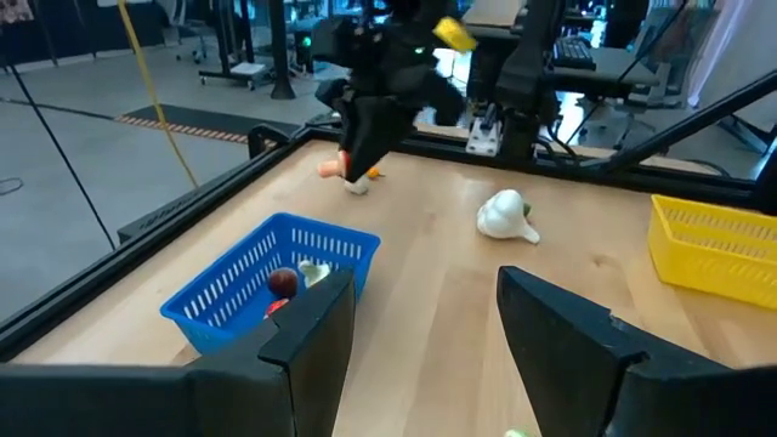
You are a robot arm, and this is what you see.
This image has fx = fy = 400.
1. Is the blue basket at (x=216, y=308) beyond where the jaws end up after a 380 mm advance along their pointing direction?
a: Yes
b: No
b
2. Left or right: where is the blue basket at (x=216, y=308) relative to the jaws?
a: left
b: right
a
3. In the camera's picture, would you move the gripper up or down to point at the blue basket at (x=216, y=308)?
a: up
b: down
b
